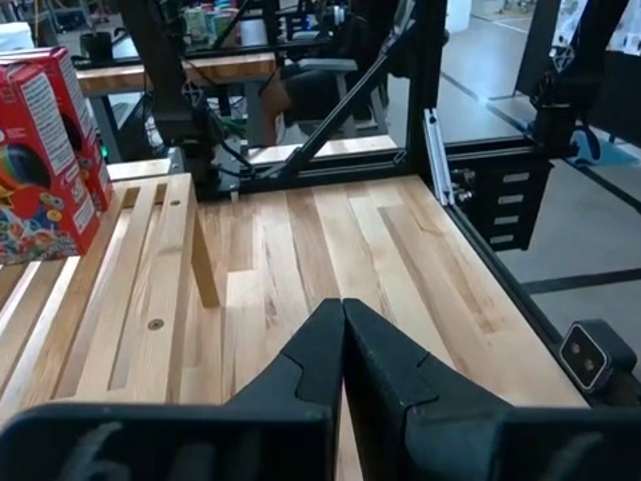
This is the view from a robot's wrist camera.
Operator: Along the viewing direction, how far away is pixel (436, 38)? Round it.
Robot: 63cm
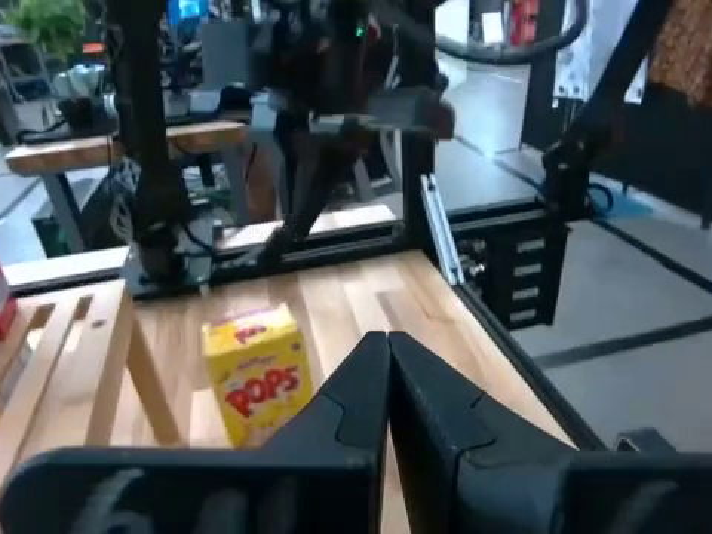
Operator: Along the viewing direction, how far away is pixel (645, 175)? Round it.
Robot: 292cm
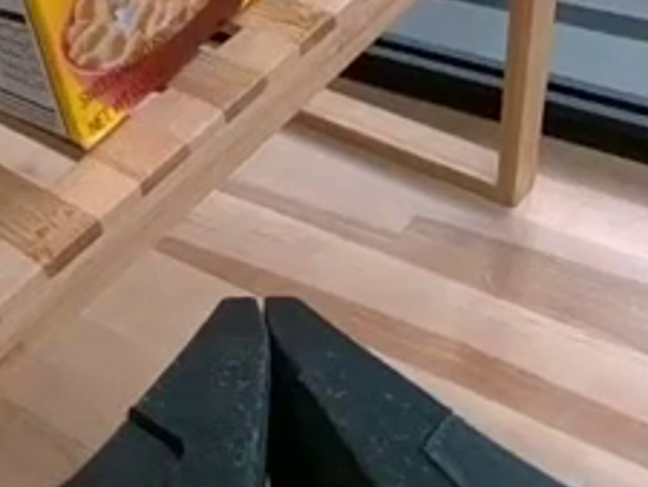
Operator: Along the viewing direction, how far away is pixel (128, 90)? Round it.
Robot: 20cm
